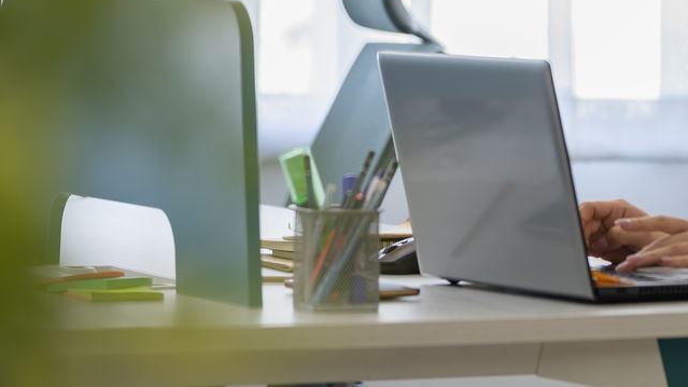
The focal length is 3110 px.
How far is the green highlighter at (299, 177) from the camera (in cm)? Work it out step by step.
Opposite edges: (295, 149), (311, 208)
Physical size parallel to the image plane ~ 6.4 cm
Apparent size = sqrt((311 - 295)**2 + (208 - 149)**2) = 61 px
Distance from the camera = focal length * physical size / apparent size = 3110 * 6.4 / 61 = 326.3 cm
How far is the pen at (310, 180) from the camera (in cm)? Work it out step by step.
Opposite edges: (308, 151), (312, 208)
Physical size parallel to the image plane ~ 5.9 cm
Apparent size = sqrt((312 - 308)**2 + (208 - 151)**2) = 57 px
Distance from the camera = focal length * physical size / apparent size = 3110 * 5.9 / 57 = 321.9 cm
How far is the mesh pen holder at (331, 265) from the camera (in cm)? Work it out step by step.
Opposite edges: (335, 207), (335, 311)
Physical size parallel to the image plane ~ 10.6 cm
Apparent size = 311 - 207 = 104 px
Distance from the camera = focal length * physical size / apparent size = 3110 * 10.6 / 104 = 317.0 cm
